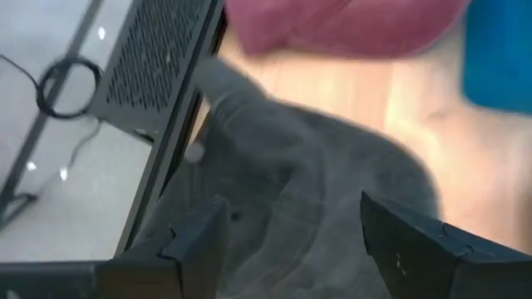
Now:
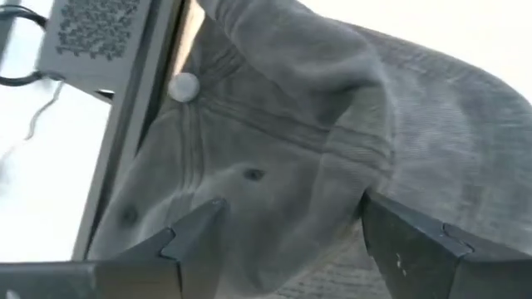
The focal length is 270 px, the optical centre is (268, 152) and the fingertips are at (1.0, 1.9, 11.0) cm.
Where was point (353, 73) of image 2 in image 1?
[292, 159]
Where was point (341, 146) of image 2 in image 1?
[285, 205]
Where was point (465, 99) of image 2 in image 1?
[378, 172]
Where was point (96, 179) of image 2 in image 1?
[133, 208]
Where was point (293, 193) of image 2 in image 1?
[258, 230]
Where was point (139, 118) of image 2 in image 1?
[166, 166]
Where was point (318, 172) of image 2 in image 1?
[270, 220]
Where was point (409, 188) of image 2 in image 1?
[333, 232]
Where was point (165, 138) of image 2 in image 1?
[179, 188]
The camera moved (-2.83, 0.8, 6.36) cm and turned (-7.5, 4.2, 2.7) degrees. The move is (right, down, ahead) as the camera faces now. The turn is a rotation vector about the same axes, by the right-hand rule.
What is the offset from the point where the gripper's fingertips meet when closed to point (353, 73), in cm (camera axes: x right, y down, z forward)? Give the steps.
In image 1: (292, 159)
Lens distortion: small
With the camera's turn undone = (292, 159) rotated by (7.5, -4.2, -2.7) degrees = (272, 123)
Disparity in x = 272 − 353 = -81 px
Pixels from centre = 272 − 268 = 4 px
Depth = (focal length × move right − pixels from centre × move ahead) / disparity = (270 × (-2.83) − 4 × 6.36) / (-81) = (-764.1 − 25.44) / (-81) = -789.54 / (-81) = 9.7 cm
Right of the camera = (x − centre x) × depth / focal length = (353 − 268) × 9.7 / 270 = 3.1 cm
Down from the camera = (y − centre y) × depth / focal length = (73 − 152) × 9.7 / 270 = -2.8 cm
From the fingertips = (right, down, depth) − fingertips = (3.1, -2.8, 9.7) − (1.0, 1.9, 11.0) = (2.1, -4.7, -1.3) cm
Between the fingers? no
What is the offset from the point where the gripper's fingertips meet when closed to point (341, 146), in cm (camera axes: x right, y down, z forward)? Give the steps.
In image 1: (285, 205)
Lens distortion: small
With the camera's turn undone = (285, 205) rotated by (7.5, -4.2, -2.7) degrees = (267, 169)
Disparity in x = 267 − 341 = -74 px
Pixels from centre = 267 − 268 = -1 px
Depth = (focal length × move right − pixels from centre × move ahead) / disparity = (270 × (-2.83) − (-1) × 6.36) / (-74) = (-764.1 − (-6.36)) / (-74) = -757.74 / (-74) = 10.2 cm
Right of the camera = (x − centre x) × depth / focal length = (341 − 268) × 10.2 / 270 = 2.8 cm
Down from the camera = (y − centre y) × depth / focal length = (146 − 152) × 10.2 / 270 = -0.2 cm
From the fingertips = (right, down, depth) − fingertips = (2.8, -0.2, 10.2) − (1.0, 1.9, 11.0) = (1.8, -2.1, -0.8) cm
Between the fingers? no
